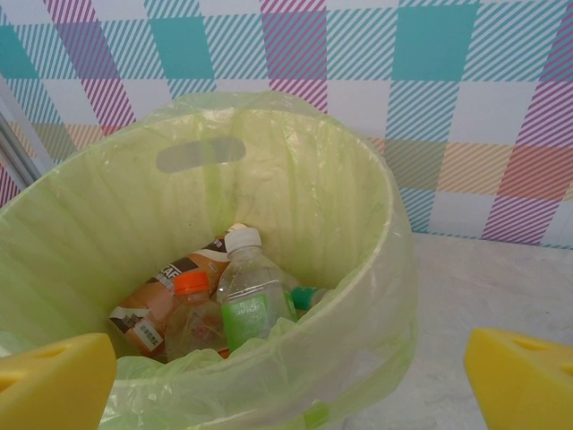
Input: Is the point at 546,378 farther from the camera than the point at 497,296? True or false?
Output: false
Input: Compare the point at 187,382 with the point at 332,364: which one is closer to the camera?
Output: the point at 187,382
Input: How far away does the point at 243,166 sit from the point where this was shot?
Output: about 364 millimeters
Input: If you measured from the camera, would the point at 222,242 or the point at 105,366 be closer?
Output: the point at 105,366
